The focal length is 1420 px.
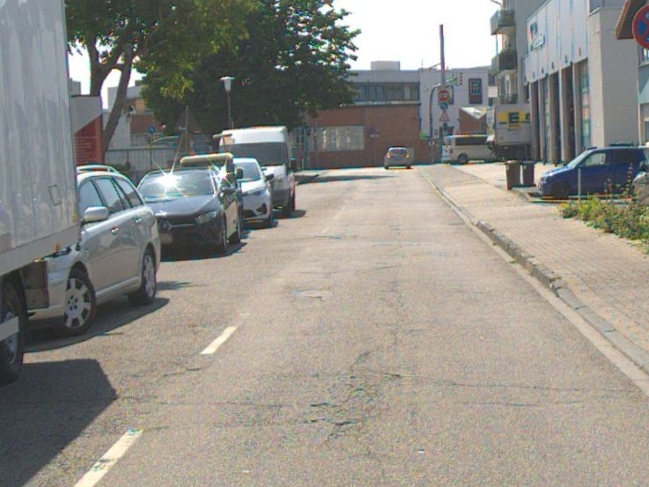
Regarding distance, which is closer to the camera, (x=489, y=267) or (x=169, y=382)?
(x=169, y=382)

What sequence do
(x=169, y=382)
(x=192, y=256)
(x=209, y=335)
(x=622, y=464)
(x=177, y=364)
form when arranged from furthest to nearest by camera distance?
(x=192, y=256), (x=209, y=335), (x=177, y=364), (x=169, y=382), (x=622, y=464)

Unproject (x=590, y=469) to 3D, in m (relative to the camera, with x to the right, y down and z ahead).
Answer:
(1.32, 1.07, 7.05)

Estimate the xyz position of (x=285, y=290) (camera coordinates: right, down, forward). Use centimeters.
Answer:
(-44, 51, 1663)

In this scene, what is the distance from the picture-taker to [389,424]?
8.43m

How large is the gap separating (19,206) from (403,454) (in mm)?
3790

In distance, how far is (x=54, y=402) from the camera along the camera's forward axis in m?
9.68

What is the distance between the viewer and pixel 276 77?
258 feet

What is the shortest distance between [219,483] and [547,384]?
329cm

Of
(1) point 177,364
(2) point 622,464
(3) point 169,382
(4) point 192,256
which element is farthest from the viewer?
(4) point 192,256

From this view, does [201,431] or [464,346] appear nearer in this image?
[201,431]

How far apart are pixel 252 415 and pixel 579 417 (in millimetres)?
1973

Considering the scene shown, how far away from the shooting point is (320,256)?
71.5ft

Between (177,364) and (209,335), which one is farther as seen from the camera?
(209,335)

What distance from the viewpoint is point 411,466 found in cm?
733

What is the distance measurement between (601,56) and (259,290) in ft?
143

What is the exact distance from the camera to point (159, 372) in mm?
10643

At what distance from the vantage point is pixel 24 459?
7908 millimetres

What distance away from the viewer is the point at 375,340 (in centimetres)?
1179

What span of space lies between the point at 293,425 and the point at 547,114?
235 ft

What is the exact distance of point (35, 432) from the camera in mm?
8649

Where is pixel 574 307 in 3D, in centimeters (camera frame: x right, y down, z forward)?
(251, 62, 1419)

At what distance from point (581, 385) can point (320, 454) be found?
260cm
